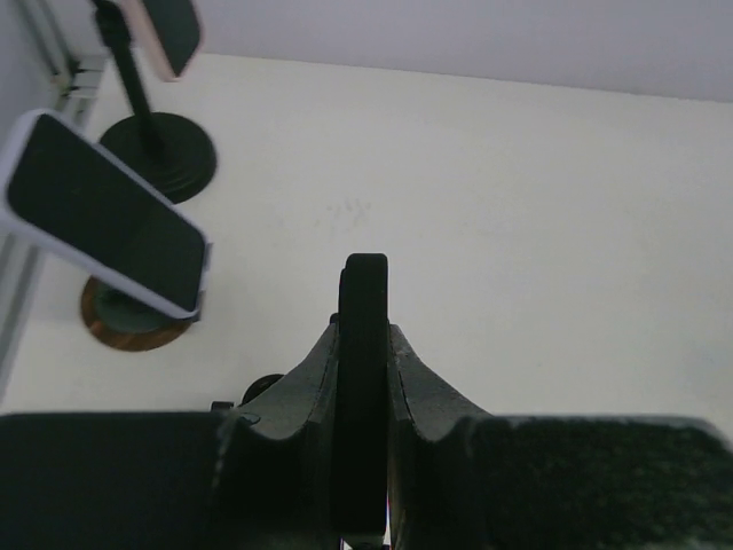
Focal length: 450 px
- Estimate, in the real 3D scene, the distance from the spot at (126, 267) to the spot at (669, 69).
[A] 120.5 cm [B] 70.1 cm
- B
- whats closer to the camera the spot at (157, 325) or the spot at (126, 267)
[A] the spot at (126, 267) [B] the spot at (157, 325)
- A
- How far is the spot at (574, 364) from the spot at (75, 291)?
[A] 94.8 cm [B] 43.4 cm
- B
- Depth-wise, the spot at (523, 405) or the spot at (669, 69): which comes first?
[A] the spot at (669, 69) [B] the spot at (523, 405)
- B
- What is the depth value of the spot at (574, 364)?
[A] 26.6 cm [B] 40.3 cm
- B
